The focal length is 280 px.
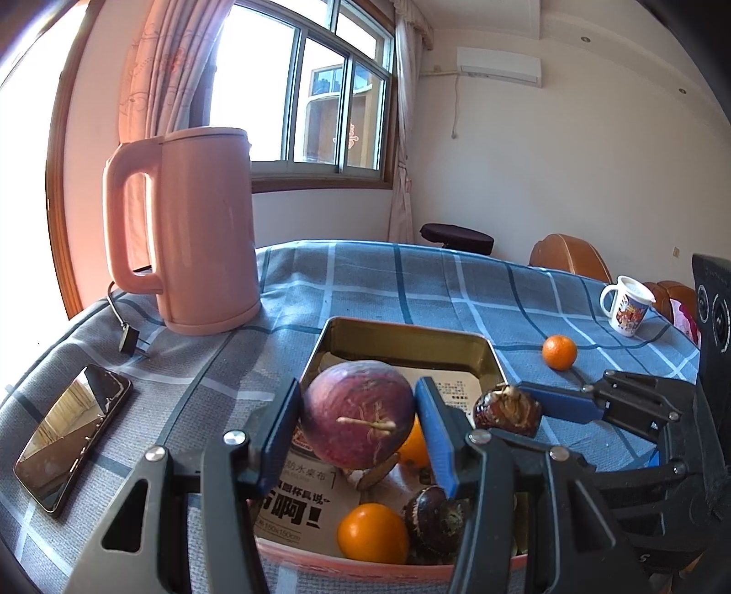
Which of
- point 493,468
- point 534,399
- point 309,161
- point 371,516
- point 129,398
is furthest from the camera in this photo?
point 309,161

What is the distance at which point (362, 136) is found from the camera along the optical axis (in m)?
1.90

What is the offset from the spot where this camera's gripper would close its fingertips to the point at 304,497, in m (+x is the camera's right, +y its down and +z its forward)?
(-0.032, 0.075, 0.007)

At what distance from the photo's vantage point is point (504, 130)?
1.82 meters

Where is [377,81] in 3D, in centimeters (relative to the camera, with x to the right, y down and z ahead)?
(16.5, -193.8, 173.7)

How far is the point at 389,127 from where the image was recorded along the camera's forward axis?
1.99 metres

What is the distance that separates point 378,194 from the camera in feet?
7.00

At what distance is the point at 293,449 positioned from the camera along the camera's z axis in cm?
16.6

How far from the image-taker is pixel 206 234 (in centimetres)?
25.8

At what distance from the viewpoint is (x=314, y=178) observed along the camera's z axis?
4.699 feet

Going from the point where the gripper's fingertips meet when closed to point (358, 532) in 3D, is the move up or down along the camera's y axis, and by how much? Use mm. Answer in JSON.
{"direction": "down", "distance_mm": 67}

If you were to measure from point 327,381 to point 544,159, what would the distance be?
8.794 feet

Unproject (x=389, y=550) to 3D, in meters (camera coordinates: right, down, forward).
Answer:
(0.015, 0.111, 0.095)

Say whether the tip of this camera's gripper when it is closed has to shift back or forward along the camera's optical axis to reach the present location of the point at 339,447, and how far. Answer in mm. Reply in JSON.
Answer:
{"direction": "back", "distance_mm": 36}

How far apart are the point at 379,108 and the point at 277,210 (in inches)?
57.78

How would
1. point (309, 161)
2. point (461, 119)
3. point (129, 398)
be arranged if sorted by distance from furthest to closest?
point (461, 119), point (309, 161), point (129, 398)

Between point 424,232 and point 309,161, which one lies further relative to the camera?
point 424,232

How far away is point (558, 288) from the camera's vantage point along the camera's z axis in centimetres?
43.7

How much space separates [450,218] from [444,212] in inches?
3.12

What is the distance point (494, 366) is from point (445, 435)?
0.16 m

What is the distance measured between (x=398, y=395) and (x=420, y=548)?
3.53 inches

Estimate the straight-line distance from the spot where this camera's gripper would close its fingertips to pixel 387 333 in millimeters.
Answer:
129

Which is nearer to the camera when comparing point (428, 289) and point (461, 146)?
point (428, 289)

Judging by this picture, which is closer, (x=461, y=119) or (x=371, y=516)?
(x=371, y=516)

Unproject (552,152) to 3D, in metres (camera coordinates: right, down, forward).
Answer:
(1.690, -1.386, 1.677)

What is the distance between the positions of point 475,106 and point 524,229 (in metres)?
1.22

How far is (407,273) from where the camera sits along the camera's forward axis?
42.2cm
